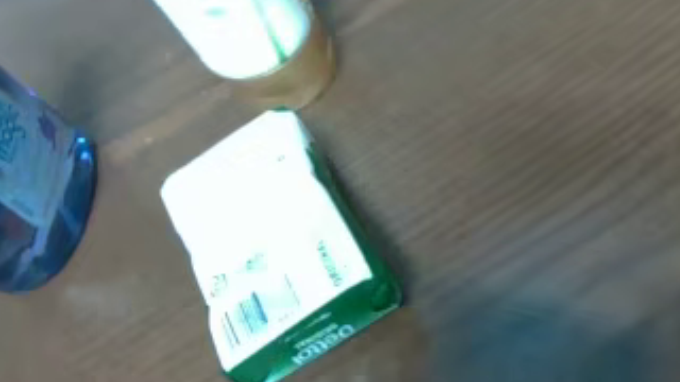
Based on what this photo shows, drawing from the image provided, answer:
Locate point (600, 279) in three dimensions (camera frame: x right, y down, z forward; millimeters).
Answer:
(79, 27, 200)

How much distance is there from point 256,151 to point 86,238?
0.329 feet

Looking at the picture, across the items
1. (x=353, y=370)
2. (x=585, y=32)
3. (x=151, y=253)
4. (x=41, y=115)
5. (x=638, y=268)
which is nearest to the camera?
(x=638, y=268)

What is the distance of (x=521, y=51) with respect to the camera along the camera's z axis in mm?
263

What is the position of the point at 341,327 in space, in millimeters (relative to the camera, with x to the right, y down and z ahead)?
(1, 42, 214)

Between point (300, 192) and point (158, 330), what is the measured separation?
0.080 metres

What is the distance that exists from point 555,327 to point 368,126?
0.115m

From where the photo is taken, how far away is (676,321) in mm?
183

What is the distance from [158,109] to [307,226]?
0.143m

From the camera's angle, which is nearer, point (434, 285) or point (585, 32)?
point (434, 285)

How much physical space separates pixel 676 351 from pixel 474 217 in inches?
3.13

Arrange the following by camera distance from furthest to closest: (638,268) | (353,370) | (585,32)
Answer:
(585,32) → (353,370) → (638,268)

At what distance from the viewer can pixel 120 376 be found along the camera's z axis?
260 mm

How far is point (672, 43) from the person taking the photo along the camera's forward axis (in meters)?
0.234

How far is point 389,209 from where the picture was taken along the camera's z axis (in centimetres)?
24.9

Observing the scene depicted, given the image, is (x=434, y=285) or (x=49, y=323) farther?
(x=49, y=323)

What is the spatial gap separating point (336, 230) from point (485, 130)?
0.236 ft

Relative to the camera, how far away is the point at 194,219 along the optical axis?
246 millimetres

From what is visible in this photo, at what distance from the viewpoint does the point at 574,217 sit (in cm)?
21.5

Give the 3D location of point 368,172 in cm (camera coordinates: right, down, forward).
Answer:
(1.2, -0.7, 26.2)

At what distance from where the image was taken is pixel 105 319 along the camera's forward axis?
278mm

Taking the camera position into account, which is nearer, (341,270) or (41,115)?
(341,270)

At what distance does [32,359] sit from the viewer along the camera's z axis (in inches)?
11.14
